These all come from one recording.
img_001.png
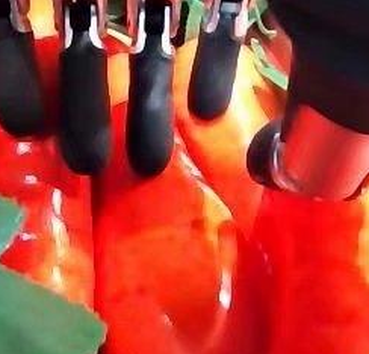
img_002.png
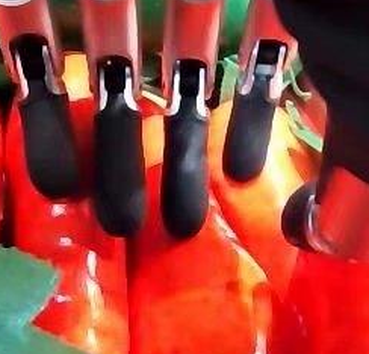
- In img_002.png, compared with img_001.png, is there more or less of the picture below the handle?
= less
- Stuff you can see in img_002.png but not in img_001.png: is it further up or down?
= up
